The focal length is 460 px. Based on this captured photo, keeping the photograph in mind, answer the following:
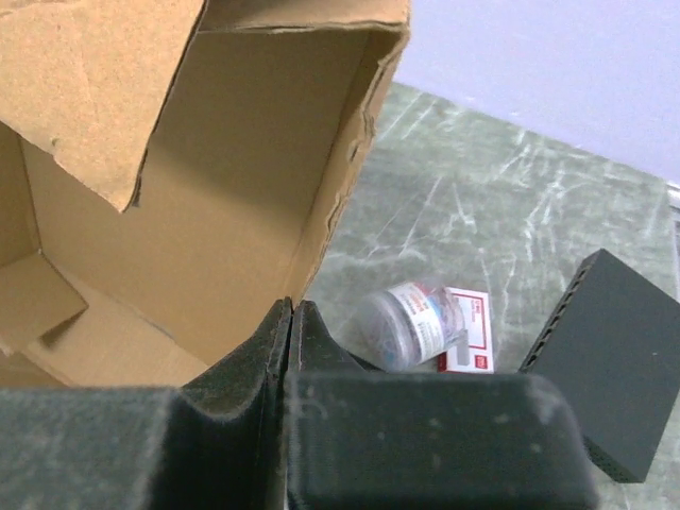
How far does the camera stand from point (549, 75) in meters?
0.455

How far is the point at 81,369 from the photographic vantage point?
29.6 cm

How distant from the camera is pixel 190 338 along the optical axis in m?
0.291

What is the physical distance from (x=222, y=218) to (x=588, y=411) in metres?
0.298

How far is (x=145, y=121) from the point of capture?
7.7 cm

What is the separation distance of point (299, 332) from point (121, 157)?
5.4 centimetres

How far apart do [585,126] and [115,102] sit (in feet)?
1.686

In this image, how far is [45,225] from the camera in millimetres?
292

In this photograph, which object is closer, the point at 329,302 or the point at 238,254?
the point at 238,254

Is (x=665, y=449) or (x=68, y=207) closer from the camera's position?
(x=68, y=207)

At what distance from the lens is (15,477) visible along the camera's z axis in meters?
0.028

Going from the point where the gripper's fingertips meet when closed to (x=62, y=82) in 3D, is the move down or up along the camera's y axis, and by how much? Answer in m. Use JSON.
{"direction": "up", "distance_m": 0.050}

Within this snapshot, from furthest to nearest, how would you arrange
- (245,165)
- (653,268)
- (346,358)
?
(653,268) > (245,165) > (346,358)

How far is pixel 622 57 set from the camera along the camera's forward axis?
42.2 cm

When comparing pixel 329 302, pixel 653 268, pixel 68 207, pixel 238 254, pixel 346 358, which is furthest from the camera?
pixel 653 268

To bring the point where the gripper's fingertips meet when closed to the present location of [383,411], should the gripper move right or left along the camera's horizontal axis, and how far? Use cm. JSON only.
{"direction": "right", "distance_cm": 1.7}

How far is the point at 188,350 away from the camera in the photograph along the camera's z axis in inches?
11.85

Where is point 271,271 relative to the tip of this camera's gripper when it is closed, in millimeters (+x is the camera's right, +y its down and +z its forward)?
(-19, -10, 71)

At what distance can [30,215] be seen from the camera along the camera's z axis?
0.286 metres

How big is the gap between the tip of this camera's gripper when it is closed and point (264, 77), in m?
0.083

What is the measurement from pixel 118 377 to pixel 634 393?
37.3 cm

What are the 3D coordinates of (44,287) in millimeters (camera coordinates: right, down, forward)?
(-200, 22, 299)

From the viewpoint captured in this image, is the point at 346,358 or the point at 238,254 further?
the point at 238,254

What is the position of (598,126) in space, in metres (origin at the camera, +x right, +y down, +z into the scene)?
(0.264, -0.131, 0.484)

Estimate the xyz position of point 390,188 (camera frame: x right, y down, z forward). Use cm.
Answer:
(4.6, -6.1, 42.9)

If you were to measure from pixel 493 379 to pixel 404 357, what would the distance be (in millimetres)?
282

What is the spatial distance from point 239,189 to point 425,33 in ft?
1.108
